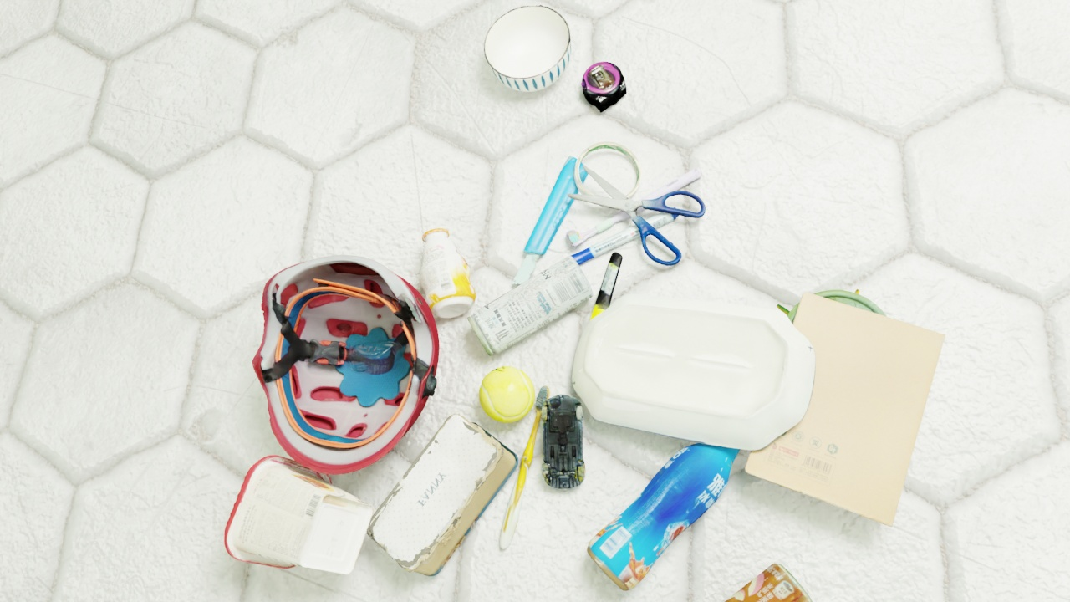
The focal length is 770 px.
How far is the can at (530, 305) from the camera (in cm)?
92.0
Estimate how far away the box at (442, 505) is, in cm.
85.9
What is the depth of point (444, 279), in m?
0.920
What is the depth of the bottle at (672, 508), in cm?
81.7
